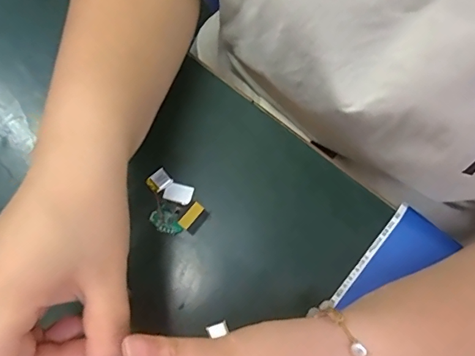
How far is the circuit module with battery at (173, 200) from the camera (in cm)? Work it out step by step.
Edge pixels: (162, 166), (162, 232)
True size ≈ 5.0 cm
Apparent size = 232 - 166 = 66 px
Focal length ≈ 450 px
Distance = focal length * true size / apparent size = 450 * 5.0 / 66 = 34.1 cm
